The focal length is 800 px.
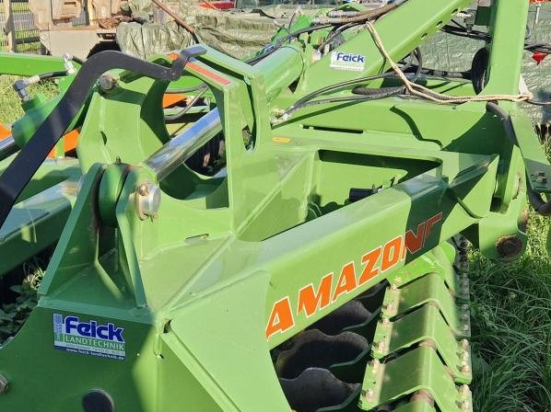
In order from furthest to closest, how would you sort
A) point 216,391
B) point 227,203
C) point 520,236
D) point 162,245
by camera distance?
point 520,236 > point 227,203 > point 162,245 > point 216,391

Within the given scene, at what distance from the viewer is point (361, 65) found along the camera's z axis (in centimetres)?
371

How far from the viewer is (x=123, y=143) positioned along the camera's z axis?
2358mm

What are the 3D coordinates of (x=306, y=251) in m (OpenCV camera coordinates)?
(0.08, 0.11, 1.99)

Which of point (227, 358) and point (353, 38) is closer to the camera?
point (227, 358)

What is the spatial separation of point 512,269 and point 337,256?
249 cm

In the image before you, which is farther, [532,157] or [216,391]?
[532,157]

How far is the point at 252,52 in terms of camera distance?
8.46m

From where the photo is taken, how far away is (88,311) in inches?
61.2

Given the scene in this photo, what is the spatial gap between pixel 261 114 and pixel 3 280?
1.50m

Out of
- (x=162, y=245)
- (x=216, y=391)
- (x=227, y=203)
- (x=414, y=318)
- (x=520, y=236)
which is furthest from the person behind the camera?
(x=520, y=236)

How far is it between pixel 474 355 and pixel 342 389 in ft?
4.52

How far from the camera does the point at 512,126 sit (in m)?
3.17

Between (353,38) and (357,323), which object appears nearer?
(357,323)

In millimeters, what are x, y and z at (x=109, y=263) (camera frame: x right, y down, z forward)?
(-363, 125, 1720)

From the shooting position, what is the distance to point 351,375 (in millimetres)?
2635

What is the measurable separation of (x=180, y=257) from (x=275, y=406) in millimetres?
452

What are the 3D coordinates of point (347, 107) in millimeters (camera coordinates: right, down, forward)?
(319, -437, 3669)

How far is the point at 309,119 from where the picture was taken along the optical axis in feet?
12.1

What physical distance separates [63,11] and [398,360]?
943 centimetres

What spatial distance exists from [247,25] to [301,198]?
5803mm

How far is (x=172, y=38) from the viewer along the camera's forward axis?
31.5 ft

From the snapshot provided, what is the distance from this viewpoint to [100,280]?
165 centimetres
